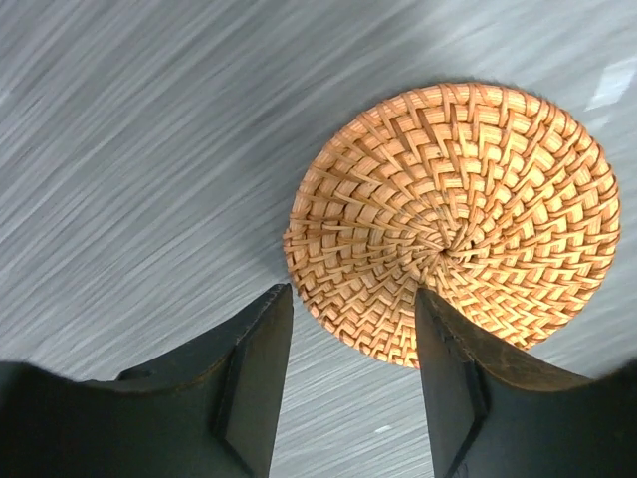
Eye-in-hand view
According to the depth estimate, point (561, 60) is 10.9 cm from the camera.
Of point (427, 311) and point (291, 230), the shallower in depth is point (427, 311).
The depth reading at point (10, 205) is 15.2 cm.
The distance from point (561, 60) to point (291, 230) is 9.2 cm.
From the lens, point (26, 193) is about 14.9 cm away.
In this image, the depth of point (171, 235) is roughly 15.1 cm.
